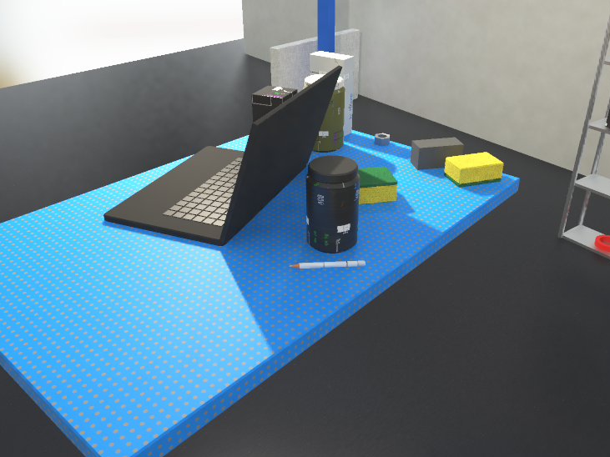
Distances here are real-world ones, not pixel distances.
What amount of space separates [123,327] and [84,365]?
0.240ft

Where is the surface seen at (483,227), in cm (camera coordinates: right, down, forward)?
(85.0, -0.6, 274.1)

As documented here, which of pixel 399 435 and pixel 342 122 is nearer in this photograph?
pixel 342 122

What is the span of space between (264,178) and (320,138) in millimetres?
317

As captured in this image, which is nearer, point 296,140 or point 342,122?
point 296,140

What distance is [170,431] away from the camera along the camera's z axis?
589 millimetres

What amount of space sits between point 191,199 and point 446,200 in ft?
1.480

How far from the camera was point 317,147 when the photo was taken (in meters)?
1.219

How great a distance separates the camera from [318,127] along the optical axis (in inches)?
43.15

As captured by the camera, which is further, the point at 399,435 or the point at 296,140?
the point at 399,435

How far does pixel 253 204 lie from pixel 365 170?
0.232 meters

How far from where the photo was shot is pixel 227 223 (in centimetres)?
86.9

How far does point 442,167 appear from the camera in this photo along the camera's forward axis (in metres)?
1.153

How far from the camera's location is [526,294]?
7.440 feet

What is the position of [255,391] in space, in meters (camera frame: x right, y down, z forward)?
(-0.156, 0.516, 1.837)

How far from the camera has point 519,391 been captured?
1.822m

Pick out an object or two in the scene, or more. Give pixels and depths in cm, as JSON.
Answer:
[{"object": "pen", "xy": [329, 264], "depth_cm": 83.7}, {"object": "sponge", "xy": [473, 169], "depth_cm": 106.2}, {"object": "jar", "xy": [332, 203], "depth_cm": 82.8}, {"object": "laptop", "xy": [214, 171], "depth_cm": 111.8}]

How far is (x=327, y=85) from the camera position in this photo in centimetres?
100.7
